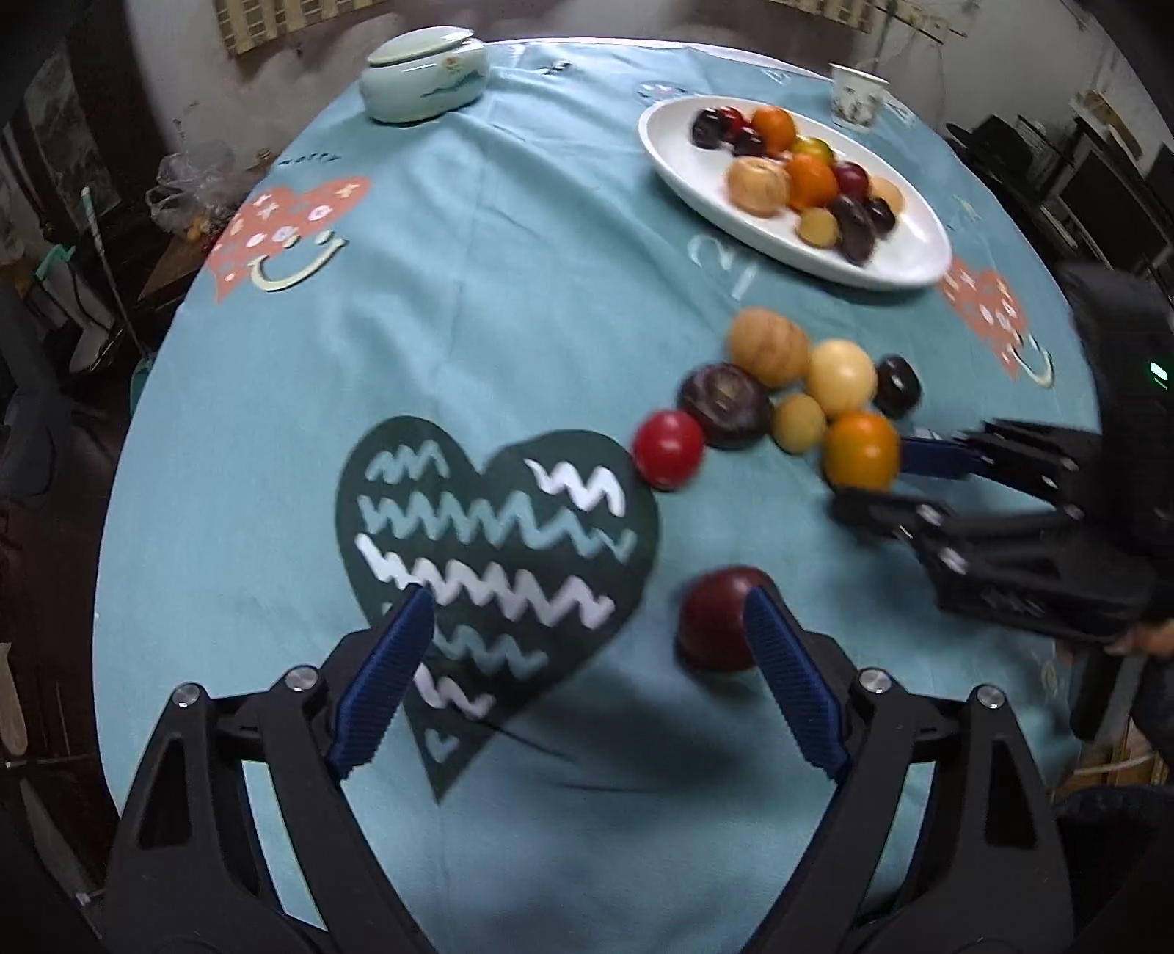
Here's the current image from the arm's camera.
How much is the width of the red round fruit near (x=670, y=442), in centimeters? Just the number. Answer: 3
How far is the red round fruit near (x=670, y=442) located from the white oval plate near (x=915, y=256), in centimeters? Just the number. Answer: 28
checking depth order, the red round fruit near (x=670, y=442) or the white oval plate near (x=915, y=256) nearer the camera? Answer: red round fruit
